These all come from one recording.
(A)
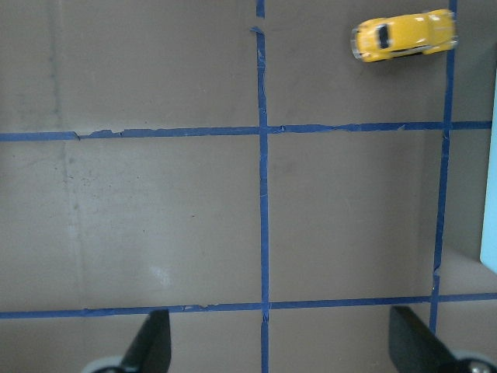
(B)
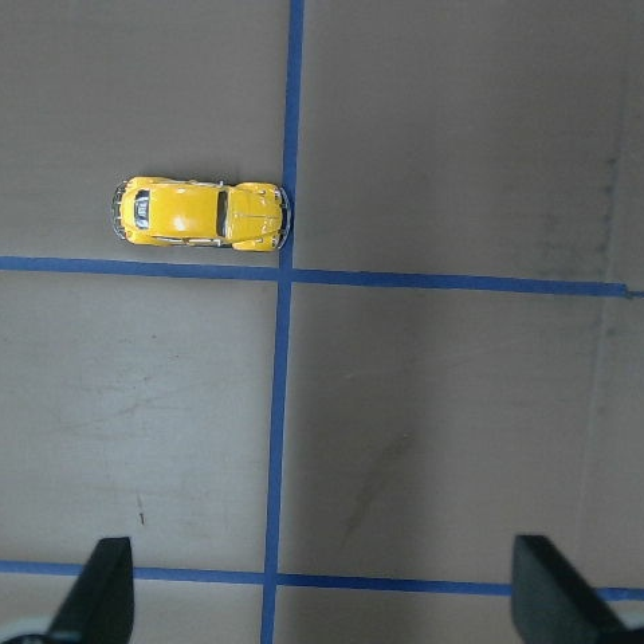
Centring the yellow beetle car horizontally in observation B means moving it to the right.
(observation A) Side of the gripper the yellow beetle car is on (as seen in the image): right
